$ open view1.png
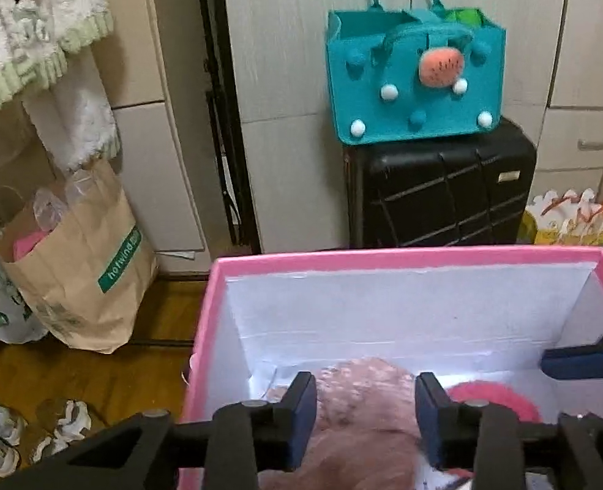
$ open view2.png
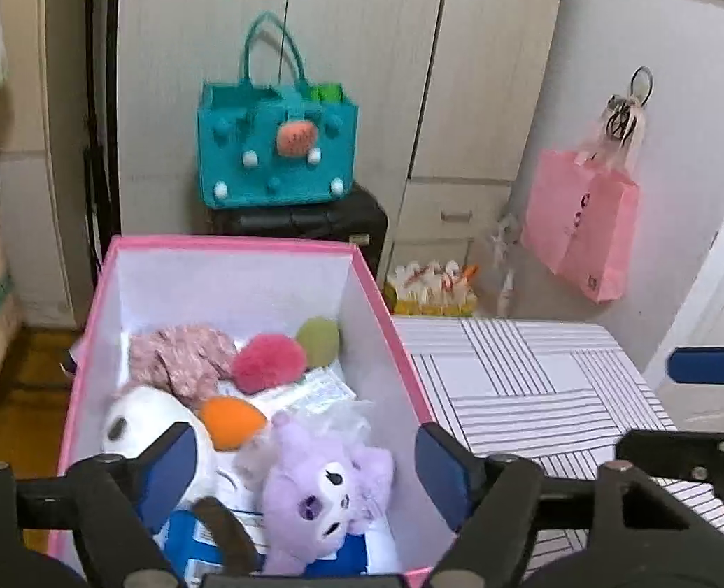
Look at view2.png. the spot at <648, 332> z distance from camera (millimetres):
997
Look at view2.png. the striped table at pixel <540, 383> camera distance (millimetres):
524
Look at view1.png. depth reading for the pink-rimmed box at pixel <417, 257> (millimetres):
217
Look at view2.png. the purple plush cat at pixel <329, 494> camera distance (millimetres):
291
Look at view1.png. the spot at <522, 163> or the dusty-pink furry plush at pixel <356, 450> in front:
dusty-pink furry plush at pixel <356, 450>
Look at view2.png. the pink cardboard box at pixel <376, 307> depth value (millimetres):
394
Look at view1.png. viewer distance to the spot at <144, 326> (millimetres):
1197
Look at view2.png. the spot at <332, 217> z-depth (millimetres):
1044
